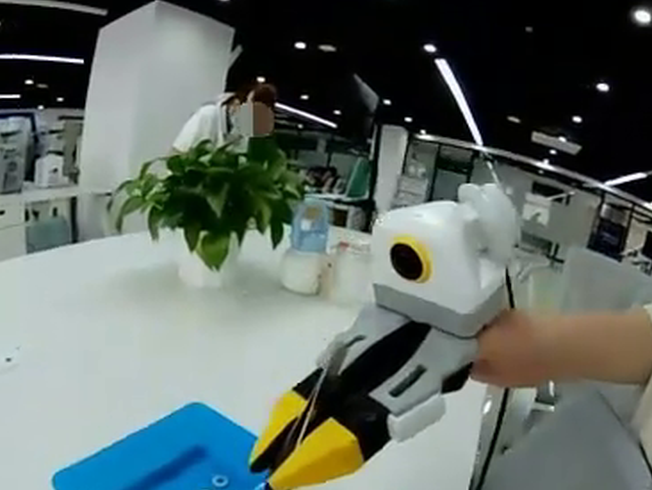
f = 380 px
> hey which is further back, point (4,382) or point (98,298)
Point (98,298) is more distant.
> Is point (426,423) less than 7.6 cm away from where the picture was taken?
No
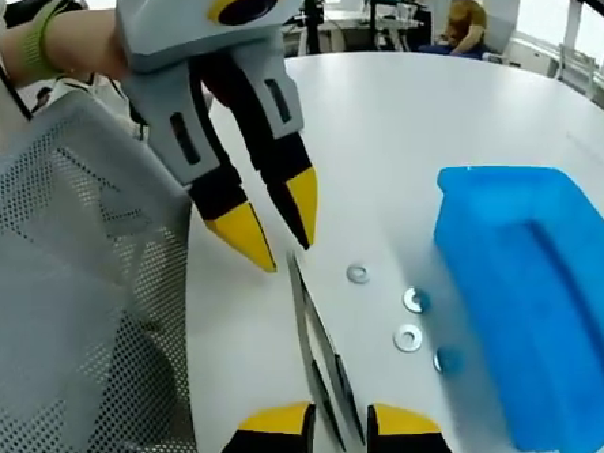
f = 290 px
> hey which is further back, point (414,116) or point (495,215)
Point (414,116) is more distant.
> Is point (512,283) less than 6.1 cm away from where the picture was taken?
No
